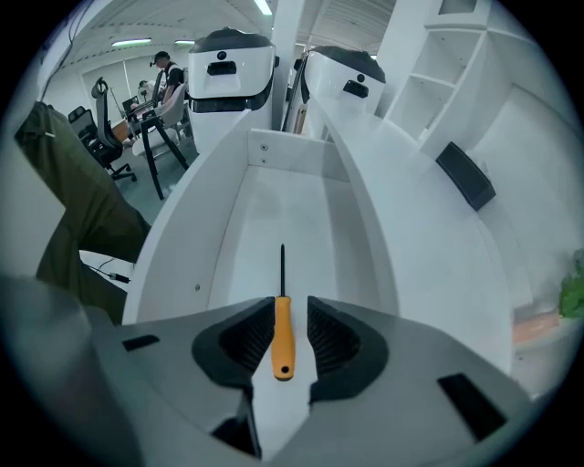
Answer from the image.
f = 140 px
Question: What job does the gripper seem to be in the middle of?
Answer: It seems to be picking up a screwdriver from a white drawer or putting it down there.

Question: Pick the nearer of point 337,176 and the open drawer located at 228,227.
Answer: Pretty sure it's the open drawer located at 228,227.

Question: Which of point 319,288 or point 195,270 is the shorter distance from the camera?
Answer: Going with point 195,270.

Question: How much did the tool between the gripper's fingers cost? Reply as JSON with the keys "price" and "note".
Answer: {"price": null, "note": "The photo doesn't show what it cost, so I can't tell."}

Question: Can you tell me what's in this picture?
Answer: A fisheye view shows a gripper's two dark fingers around a yellow-handled screwdriver over an open white drawer, with white machines, chairs and people in a workspace behind.

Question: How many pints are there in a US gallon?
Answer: There are 8 pints in a US gallon.

